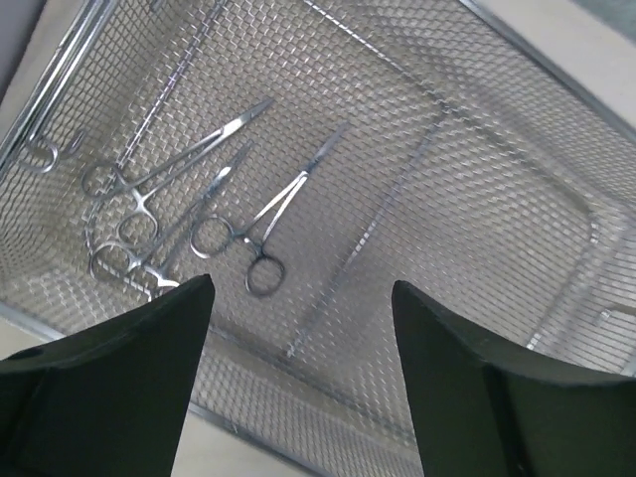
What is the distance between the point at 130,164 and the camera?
24.0 cm

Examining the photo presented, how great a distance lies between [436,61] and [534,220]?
0.13 meters

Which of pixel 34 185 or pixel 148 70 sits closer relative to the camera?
pixel 34 185

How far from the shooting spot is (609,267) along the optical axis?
0.29 meters

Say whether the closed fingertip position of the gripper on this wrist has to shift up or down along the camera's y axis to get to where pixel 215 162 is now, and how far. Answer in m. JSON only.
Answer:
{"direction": "up", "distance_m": 0.067}

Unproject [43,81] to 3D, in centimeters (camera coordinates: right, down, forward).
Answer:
(-12.6, -7.4, 17.8)

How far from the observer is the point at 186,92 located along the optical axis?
24.0cm

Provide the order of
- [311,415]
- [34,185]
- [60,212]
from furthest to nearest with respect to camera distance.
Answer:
1. [311,415]
2. [60,212]
3. [34,185]

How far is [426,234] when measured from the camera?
0.27 m

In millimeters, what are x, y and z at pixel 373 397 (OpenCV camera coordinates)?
(40, 111, 274)

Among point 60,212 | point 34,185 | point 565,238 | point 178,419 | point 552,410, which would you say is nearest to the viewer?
point 552,410

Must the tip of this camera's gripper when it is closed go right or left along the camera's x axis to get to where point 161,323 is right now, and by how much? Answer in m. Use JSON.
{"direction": "left", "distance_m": 0.035}

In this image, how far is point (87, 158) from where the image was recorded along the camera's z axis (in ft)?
0.73

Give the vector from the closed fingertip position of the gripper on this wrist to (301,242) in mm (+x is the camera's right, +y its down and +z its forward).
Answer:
(-4, -16, 108)

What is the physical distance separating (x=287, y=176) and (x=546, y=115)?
0.17 meters

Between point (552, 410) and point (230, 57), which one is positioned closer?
point (552, 410)

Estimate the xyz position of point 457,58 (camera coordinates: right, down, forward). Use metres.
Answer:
(0.092, -0.119, 0.252)

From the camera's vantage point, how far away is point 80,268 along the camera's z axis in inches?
9.53

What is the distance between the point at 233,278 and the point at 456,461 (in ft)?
0.63

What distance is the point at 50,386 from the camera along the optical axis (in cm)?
6.1

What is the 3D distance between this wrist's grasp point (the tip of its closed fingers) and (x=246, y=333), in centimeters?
12.4

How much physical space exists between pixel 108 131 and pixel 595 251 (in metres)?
0.34

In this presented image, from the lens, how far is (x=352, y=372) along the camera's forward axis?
0.27 meters

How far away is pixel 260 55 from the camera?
24.4 cm

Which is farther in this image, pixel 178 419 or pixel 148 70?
pixel 148 70

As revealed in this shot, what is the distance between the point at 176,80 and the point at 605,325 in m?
0.35

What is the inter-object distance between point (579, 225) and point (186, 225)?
27.6 centimetres
